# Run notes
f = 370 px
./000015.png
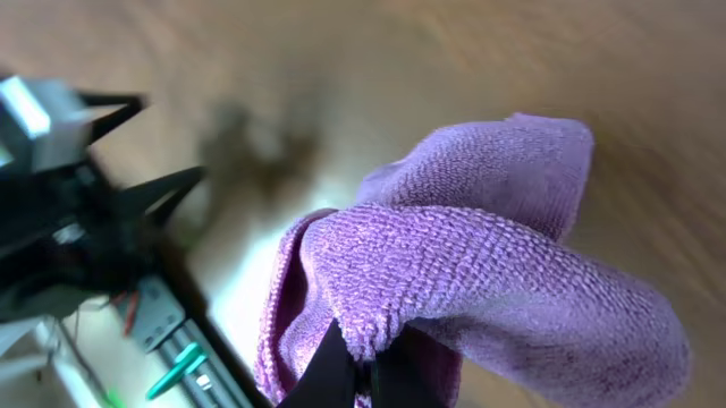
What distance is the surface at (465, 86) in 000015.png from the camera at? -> 364 millimetres
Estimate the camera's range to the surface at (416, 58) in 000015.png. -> 377 millimetres
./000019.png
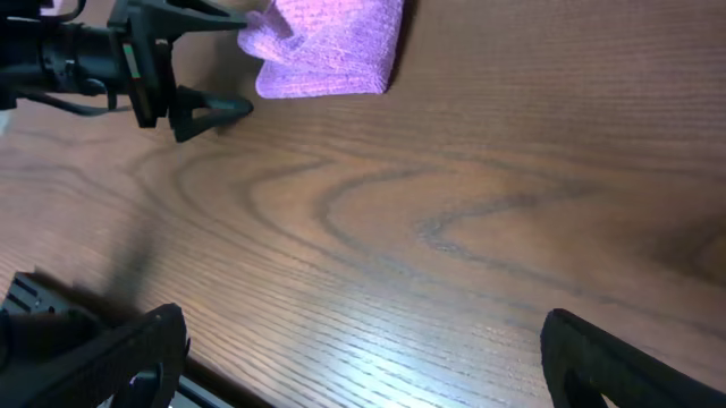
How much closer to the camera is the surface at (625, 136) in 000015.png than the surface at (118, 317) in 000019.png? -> 64 millimetres
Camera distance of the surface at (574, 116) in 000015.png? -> 339 millimetres
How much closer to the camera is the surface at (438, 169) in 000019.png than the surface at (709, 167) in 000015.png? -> 43 millimetres
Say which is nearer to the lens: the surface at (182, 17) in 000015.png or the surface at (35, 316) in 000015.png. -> the surface at (35, 316) in 000015.png
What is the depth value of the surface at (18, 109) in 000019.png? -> 700 millimetres
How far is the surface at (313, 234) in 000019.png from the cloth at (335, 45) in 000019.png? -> 159 millimetres
